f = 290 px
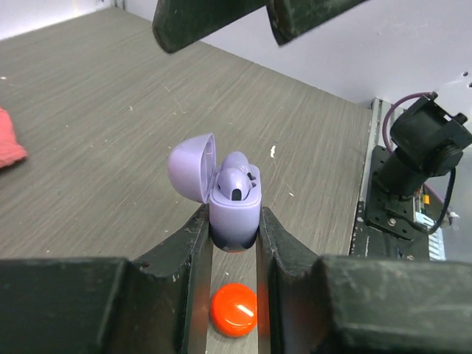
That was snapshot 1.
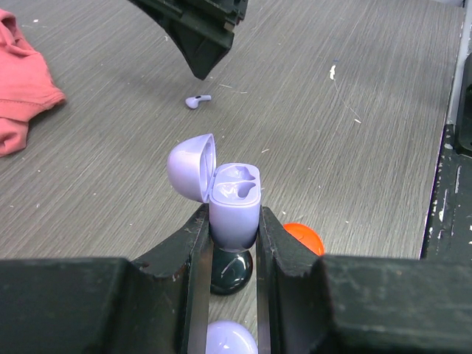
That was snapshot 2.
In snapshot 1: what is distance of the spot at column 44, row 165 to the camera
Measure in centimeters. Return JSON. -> {"result_cm": 36.6}
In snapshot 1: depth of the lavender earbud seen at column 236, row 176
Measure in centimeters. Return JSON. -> {"result_cm": 11.1}
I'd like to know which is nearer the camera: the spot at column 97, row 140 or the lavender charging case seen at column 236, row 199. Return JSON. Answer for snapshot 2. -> {"result": "lavender charging case seen at column 236, row 199"}
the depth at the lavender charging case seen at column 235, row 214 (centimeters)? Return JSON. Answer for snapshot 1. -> {"result_cm": 10.6}
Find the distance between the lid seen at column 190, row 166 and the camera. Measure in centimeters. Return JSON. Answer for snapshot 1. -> {"result_cm": 10.8}
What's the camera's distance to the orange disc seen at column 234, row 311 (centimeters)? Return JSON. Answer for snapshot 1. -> {"result_cm": 27.5}
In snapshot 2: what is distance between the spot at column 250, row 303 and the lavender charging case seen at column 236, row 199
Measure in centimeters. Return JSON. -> {"result_cm": 15.6}
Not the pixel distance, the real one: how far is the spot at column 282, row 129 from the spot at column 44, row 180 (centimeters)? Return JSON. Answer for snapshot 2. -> {"result_cm": 26.3}
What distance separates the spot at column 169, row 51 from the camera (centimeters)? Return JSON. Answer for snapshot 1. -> {"result_cm": 12.1}
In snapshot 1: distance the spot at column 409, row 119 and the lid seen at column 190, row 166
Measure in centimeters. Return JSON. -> {"result_cm": 37.7}
